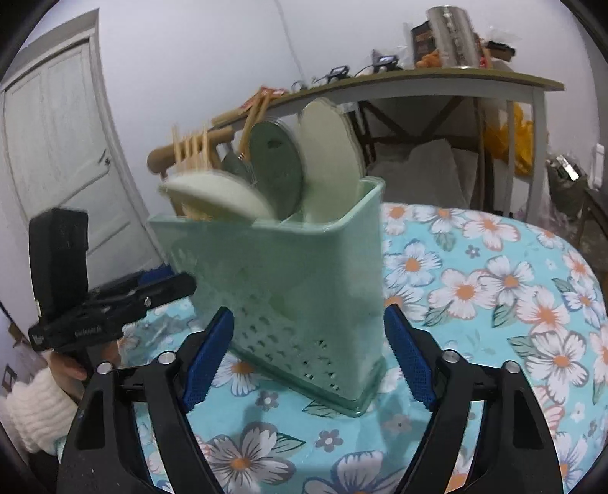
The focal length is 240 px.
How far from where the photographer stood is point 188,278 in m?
0.155

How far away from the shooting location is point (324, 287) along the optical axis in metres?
0.087

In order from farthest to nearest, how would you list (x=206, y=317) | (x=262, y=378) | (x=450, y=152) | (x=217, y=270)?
(x=450, y=152)
(x=206, y=317)
(x=262, y=378)
(x=217, y=270)

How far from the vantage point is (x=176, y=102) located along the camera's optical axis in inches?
43.13

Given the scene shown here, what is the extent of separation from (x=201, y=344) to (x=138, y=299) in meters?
0.078

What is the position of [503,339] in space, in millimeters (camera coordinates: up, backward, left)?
(-71, -122, -153)

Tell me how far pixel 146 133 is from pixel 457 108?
1.760m

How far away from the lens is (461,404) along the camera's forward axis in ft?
0.152

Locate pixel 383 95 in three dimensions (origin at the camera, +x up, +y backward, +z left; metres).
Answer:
(0.339, -0.425, -0.175)

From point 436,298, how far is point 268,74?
6.719 feet

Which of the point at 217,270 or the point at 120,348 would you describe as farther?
the point at 120,348

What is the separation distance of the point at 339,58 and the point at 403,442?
212.3 cm

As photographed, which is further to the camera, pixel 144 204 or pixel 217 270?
pixel 144 204

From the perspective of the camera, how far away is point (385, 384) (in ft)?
0.455

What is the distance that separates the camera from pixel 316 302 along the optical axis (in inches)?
3.68

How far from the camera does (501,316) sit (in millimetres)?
137

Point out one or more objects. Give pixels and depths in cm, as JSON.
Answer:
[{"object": "floral tablecloth", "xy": [495, 288], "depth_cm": 15.9}]

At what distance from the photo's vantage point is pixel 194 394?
0.064m
